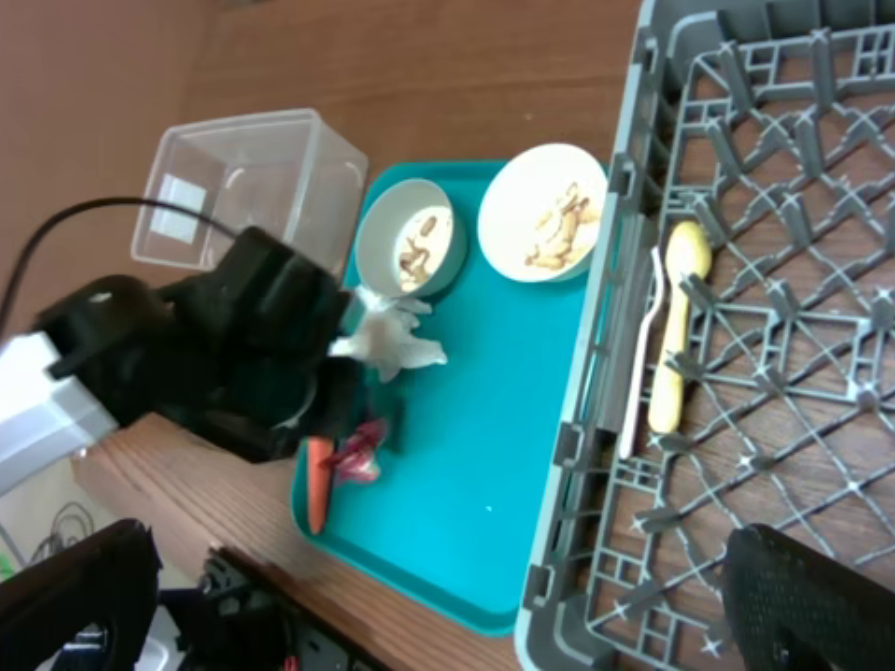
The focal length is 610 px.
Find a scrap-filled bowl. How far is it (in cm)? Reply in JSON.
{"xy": [410, 253], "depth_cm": 62.5}
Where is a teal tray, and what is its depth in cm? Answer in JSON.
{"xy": [434, 529], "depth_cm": 55.8}
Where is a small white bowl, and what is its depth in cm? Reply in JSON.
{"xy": [413, 195], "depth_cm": 61.7}
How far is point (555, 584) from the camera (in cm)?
41.0
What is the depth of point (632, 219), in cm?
43.5
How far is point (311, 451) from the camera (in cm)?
64.0
